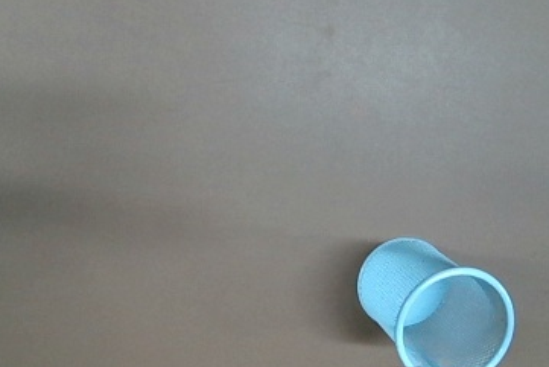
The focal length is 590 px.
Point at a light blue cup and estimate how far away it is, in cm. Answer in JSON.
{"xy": [440, 308], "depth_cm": 51.2}
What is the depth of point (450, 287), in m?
0.50
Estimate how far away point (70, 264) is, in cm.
47.2
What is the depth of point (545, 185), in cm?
51.4
